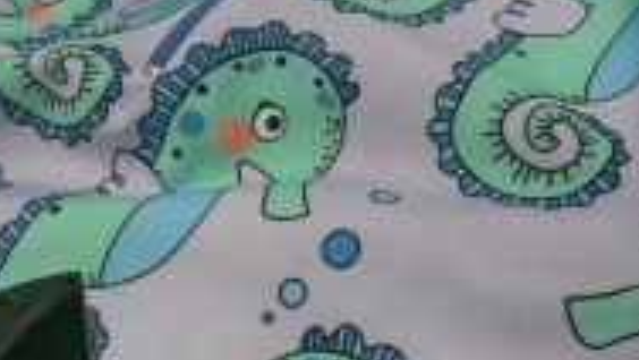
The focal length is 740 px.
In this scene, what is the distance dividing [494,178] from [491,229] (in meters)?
0.017

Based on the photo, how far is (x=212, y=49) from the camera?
0.188 m

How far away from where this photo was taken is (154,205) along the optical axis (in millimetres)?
171

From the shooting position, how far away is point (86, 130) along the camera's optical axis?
19.5cm

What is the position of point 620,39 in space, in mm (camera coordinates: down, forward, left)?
(-35, 185, -75)

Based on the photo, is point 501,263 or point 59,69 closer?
point 501,263

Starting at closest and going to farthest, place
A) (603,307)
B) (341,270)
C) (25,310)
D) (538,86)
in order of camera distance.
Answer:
(25,310) → (603,307) → (341,270) → (538,86)

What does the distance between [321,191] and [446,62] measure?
0.145ft

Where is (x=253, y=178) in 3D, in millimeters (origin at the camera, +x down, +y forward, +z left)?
(0, 182, 16)

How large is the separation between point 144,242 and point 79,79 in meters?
0.052

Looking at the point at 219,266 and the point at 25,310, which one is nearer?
the point at 25,310

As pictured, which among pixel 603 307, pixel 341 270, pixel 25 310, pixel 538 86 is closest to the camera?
pixel 25 310

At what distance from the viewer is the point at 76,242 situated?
0.171 m

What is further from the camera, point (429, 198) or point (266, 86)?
point (266, 86)

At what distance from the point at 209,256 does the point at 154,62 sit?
0.058m

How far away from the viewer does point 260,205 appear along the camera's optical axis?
16.5 cm

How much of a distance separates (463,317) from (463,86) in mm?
59

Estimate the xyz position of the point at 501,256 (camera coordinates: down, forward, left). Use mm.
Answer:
(15, 145, -36)

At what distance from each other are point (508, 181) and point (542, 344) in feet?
0.144

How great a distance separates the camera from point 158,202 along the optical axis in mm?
171

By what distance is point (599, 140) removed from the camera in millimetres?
161

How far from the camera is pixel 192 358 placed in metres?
0.148

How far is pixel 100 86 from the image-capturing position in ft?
0.629
